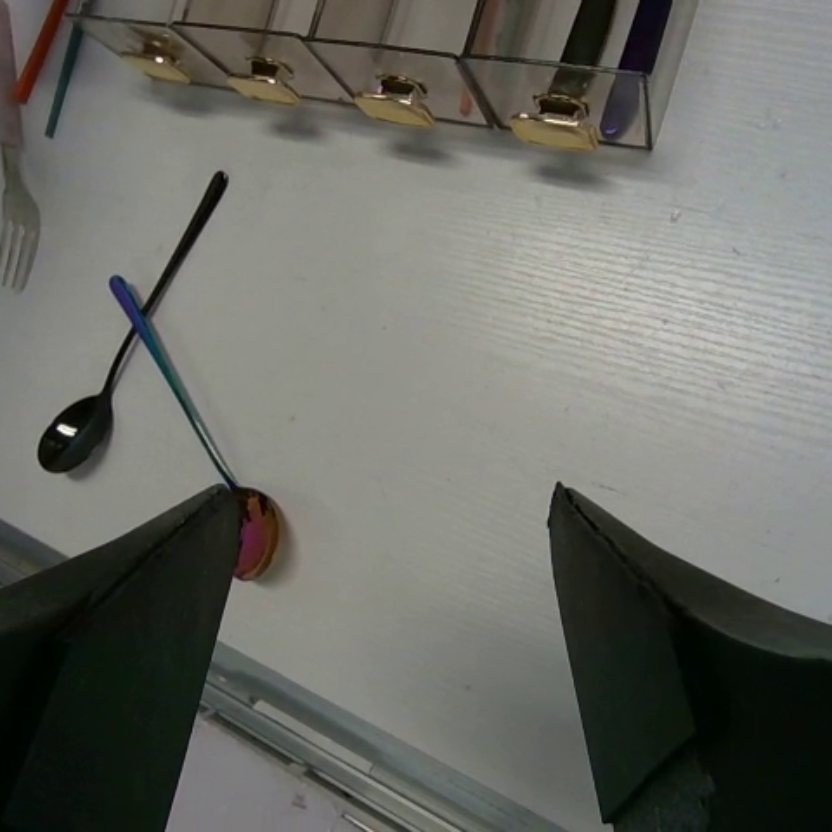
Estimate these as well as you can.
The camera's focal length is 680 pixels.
**Question:** How far forward until the jaws are level with the black spoon at pixel (78,434)?
1) 0.37 m 2) 0.08 m 3) 0.17 m 4) 0.04 m
**Answer:** 3) 0.17 m

**Question:** does the iridescent-red spoon at pixel (188,408) fall within 0.4 m of gripper tips
1) Yes 2) No
**Answer:** 1) Yes

**Question:** How far is the black spoon at pixel (78,434) laterally from where the fingertips are?
1) left: 0.20 m 2) right: 0.20 m
**Answer:** 1) left: 0.20 m

